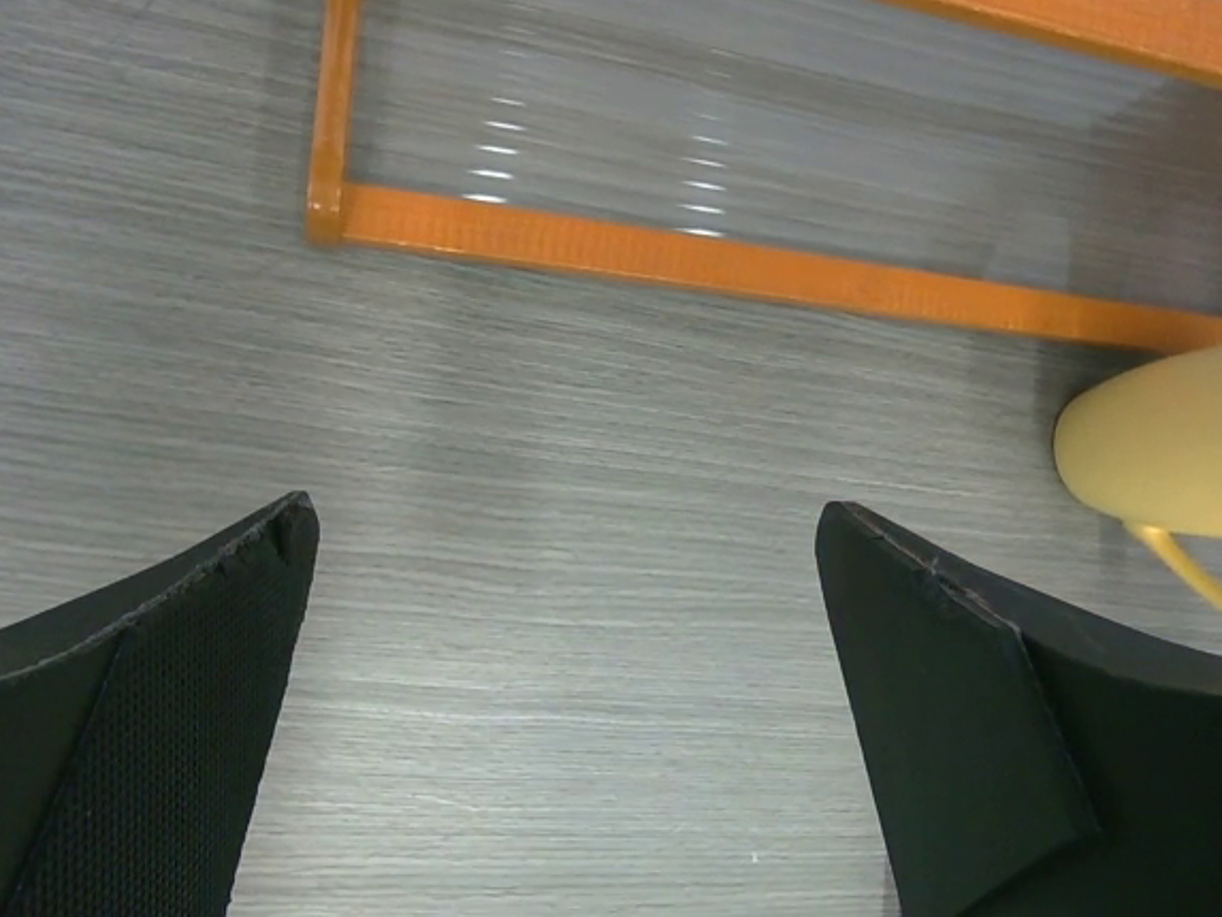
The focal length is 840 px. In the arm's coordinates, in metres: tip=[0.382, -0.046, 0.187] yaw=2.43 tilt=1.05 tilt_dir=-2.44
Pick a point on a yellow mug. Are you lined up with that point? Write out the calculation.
Yellow mug: pixel (1167, 446)
Spot straight below the gripper: (453, 524)
Offset right in the picture ≈ 0.270 m
Offset up in the picture ≈ 0.030 m
Picture right, in the arm's axes = (cos(yaw), sin(yaw)) = (cos(2.43), sin(2.43)) = (-0.757, 0.653)
Picture up, in the arm's axes = (-sin(yaw), cos(yaw)) = (-0.653, -0.757)
Move = offset right · picture right + offset up · picture up = 0.270 · (-0.757, 0.653) + 0.030 · (-0.653, -0.757) = (-0.224, 0.154) m
Goal = tip + move = (0.382, -0.046) + (-0.224, 0.154) = (0.158, 0.108) m
Length of the move = √((-0.224)² + 0.154²) = 0.272 m
Lined up (within 0.02 m)? 0.272 ≥ 0.02, so no
